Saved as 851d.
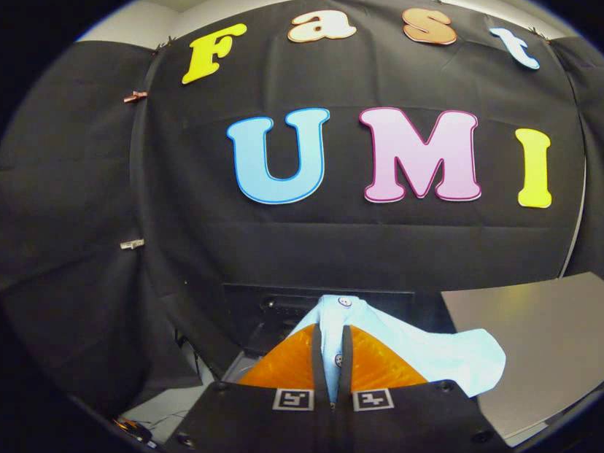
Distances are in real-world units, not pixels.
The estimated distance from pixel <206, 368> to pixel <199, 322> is 0.45 m.
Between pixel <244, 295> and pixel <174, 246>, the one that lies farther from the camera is pixel <174, 246>.
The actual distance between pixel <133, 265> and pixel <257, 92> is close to 0.90 m.
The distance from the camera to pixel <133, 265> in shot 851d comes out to 0.82 m.
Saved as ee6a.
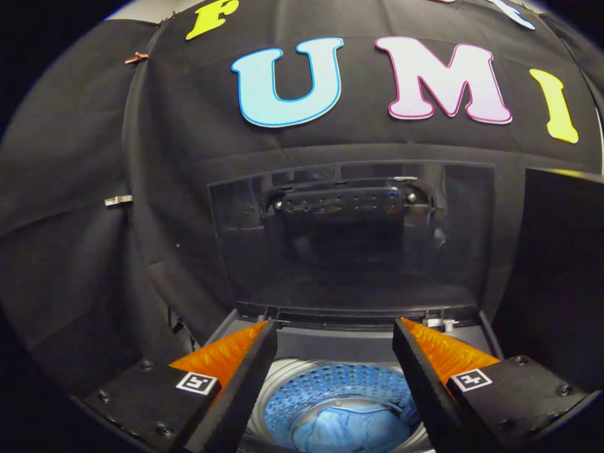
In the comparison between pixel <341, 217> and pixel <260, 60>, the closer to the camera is pixel <341, 217>.
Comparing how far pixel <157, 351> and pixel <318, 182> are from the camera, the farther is pixel <157, 351>.
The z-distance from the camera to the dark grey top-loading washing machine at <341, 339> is 0.30 m.
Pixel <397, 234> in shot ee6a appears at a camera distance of 0.26 m.
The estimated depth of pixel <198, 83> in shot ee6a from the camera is 0.59 m.
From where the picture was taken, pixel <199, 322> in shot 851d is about 0.98 m away.
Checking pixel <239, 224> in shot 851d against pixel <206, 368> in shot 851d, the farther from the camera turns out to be pixel <206, 368> in shot 851d.
